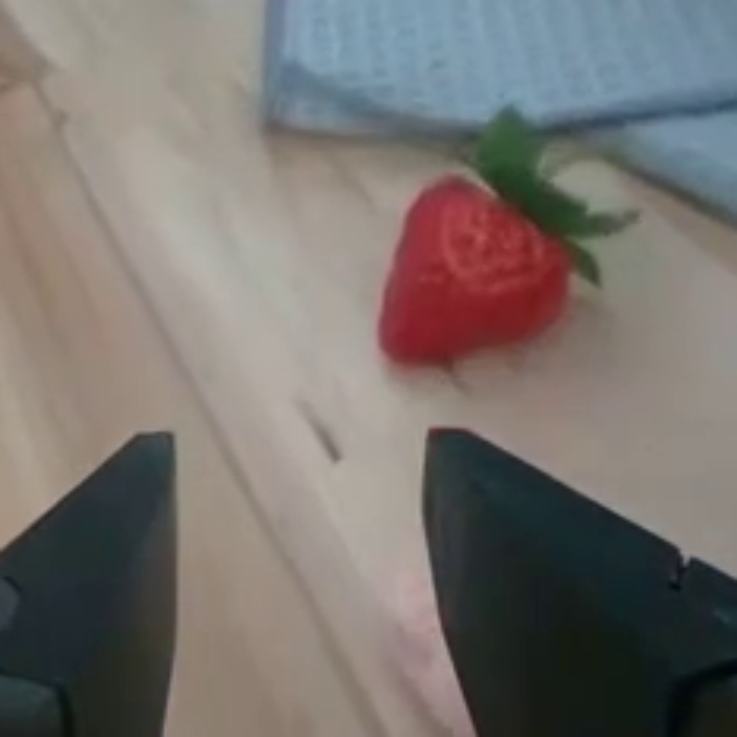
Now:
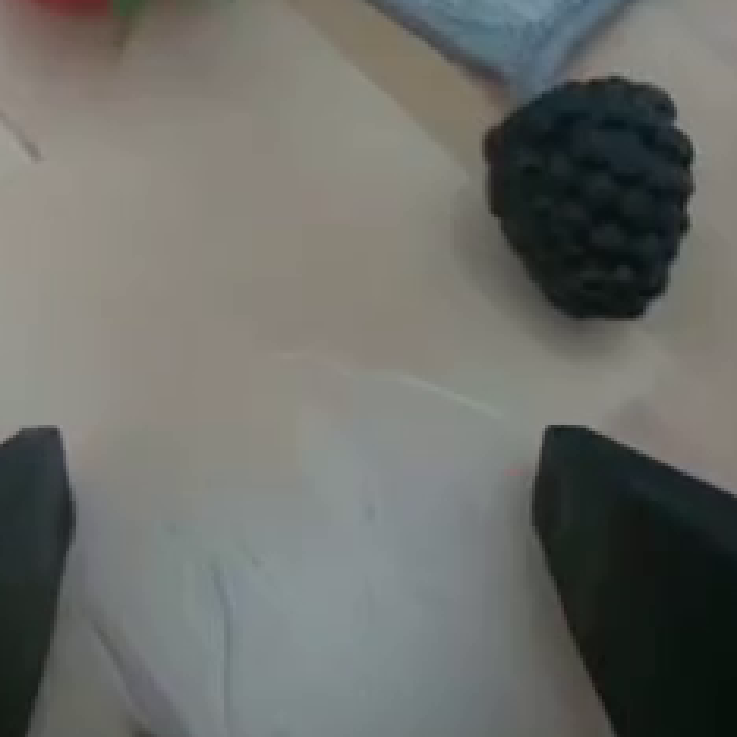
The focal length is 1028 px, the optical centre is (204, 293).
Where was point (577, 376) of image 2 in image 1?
out of view
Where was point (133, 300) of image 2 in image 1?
[594, 480]
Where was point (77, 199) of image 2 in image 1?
[548, 403]
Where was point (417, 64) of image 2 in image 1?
out of view
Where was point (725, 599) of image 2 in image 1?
on the gripper
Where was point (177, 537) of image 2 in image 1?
hidden
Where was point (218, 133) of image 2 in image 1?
[661, 360]
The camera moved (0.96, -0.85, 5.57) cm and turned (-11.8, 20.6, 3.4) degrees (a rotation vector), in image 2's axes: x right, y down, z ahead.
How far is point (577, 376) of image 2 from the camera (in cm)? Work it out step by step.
In image 1: out of view, so can't triangulate
Depth by eye: about 12.0 cm
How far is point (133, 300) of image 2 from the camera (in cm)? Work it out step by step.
In image 1: (594, 480)
Lens distortion: small
Without the rotation = (594, 480) rotated by (11.8, -20.6, -3.4) degrees = (207, 248)
Shift in x = 207 - 133 = 74 px
Pixels from centre = 207 - 204 = 3 px
Depth = (focal length * move right - pixels from centre * move ahead) / shift = (1028 * 0.96 - 3 * 5.57) / 74 = (986.88 - 16.71) / 74 = 970.17 / 74 = 13.1 cm
